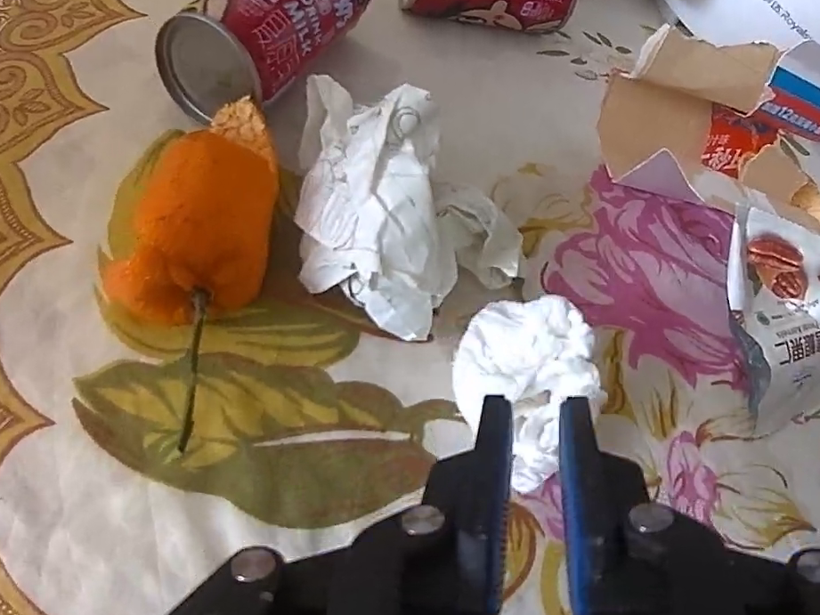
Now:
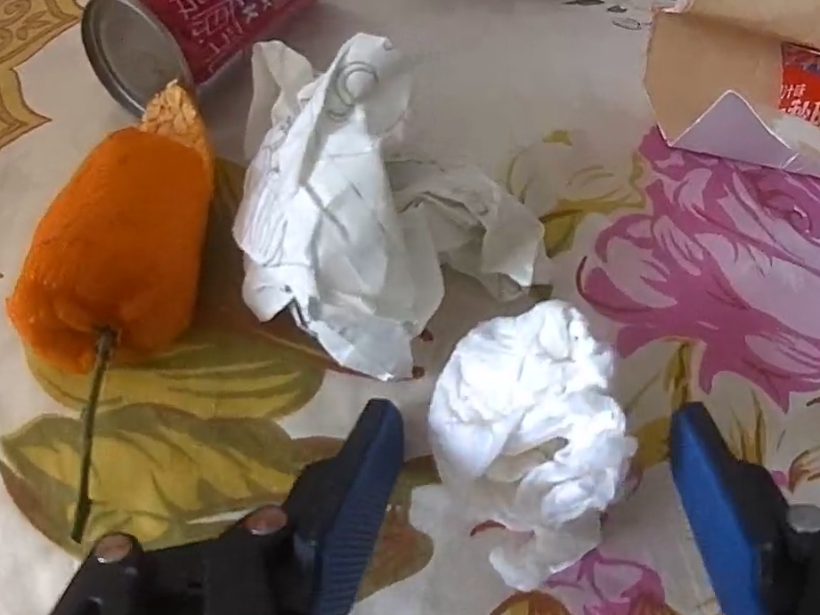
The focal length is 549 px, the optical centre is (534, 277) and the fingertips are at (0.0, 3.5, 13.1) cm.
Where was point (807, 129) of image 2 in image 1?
[722, 181]
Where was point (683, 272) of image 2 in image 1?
[619, 279]
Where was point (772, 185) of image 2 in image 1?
[692, 216]
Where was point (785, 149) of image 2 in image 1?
[702, 194]
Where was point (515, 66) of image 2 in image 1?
[498, 107]
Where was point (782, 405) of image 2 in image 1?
[691, 383]
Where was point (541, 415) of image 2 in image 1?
[548, 372]
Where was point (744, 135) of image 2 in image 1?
[671, 183]
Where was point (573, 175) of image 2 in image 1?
[540, 200]
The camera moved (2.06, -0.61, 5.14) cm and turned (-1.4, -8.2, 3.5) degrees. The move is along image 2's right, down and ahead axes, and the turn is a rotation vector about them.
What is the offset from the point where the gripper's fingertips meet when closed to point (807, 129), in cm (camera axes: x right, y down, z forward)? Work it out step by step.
Same point in image 1: (722, 181)
Lens distortion: too large to triangulate
Depth ≈ 16.4 cm
Right of the camera ≈ 9.2 cm
Down from the camera ≈ -5.0 cm
Offset = (right, down, depth) − fingertips = (9.2, -5.0, 16.4) − (0.0, 3.5, 13.1) = (9.2, -8.5, 3.3) cm
Would the fingertips close on that exact spot? no
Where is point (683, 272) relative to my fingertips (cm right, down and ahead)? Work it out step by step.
Same point in image 1: (619, 279)
Lens distortion: too large to triangulate
Depth ≈ 17.1 cm
Right of the camera = (x − centre x) × depth ÷ focal length = (683 − 534) × 17.1 ÷ 549 = 4.6 cm
Down from the camera = (y − centre y) × depth ÷ focal length = (272 − 277) × 17.1 ÷ 549 = -0.2 cm
Offset = (right, down, depth) − fingertips = (4.6, -0.2, 17.1) − (0.0, 3.5, 13.1) = (4.6, -3.7, 4.0) cm
Would the fingertips close on that exact spot? no
